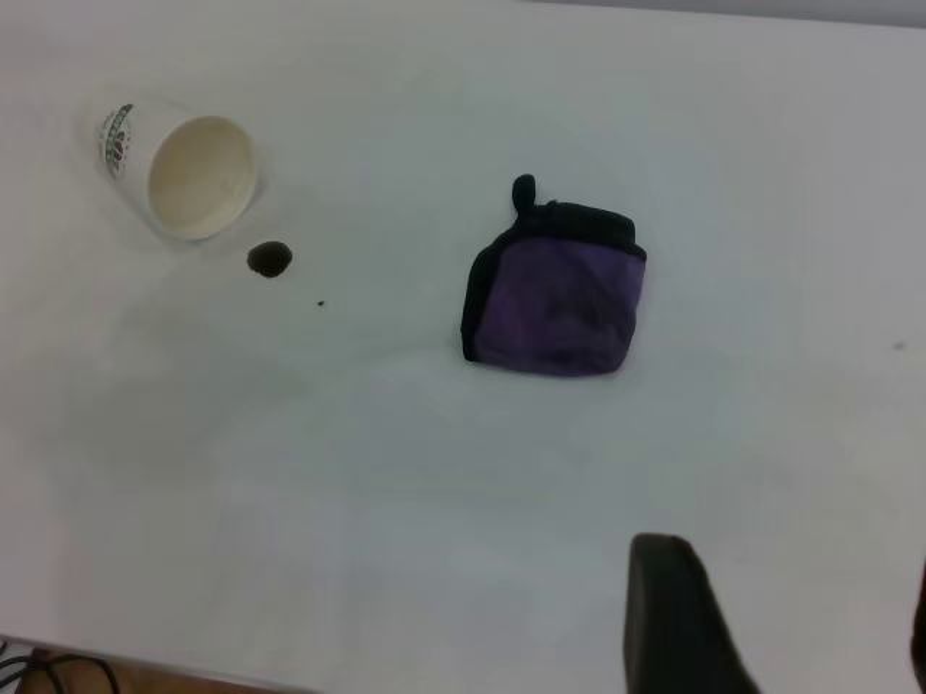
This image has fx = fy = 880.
### Suppose a camera move to centre the cup seen at (181, 171) is too large. Which side of centre will the cup seen at (181, 171) end up on, left or right?
Right.

### A person stands across from the camera looking straight at it. To that person, is the rag seen at (556, 297) on the right or left side of the cup seen at (181, 171)?
Left.

### In a y-up frame laid over the photo, is the y component of the offset vector from the rag seen at (556, 297) toward the cup seen at (181, 171) negative or positive?
Positive.

